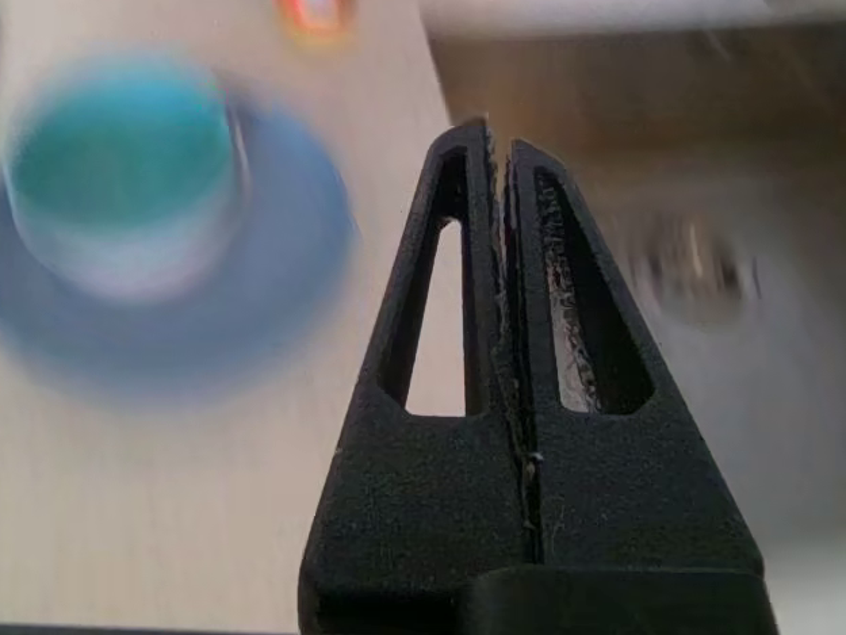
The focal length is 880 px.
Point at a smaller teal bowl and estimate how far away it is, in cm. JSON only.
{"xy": [127, 161], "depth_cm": 48.4}
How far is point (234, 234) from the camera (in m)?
0.504
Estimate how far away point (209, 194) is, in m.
0.471
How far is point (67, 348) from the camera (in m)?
0.441
